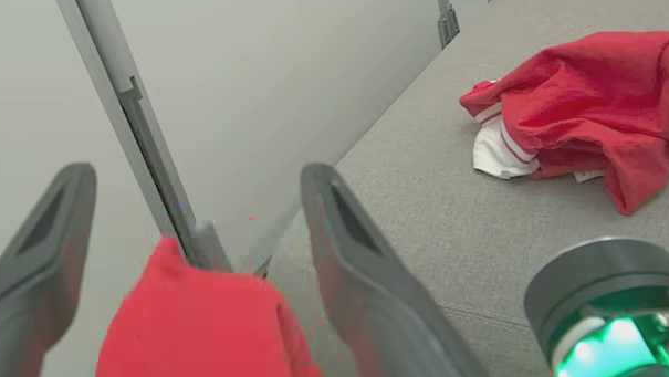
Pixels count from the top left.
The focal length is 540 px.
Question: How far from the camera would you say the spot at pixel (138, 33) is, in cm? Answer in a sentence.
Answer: From the viewpoint of this photo, the spot at pixel (138, 33) is 69.8 centimeters away.

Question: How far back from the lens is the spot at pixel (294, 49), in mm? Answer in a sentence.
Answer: The distance between the lens and the spot at pixel (294, 49) is 1010 millimeters.

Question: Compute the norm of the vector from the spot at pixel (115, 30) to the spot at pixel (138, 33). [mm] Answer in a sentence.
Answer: The distance separating the spot at pixel (115, 30) and the spot at pixel (138, 33) is roughly 40 millimeters.

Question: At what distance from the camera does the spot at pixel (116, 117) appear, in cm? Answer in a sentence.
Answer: From the viewpoint of this photo, the spot at pixel (116, 117) is 68.2 centimeters away.

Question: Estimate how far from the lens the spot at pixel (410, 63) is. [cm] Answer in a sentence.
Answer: The spot at pixel (410, 63) lies at roughly 144.7 centimeters from the camera.

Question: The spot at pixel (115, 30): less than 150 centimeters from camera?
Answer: yes

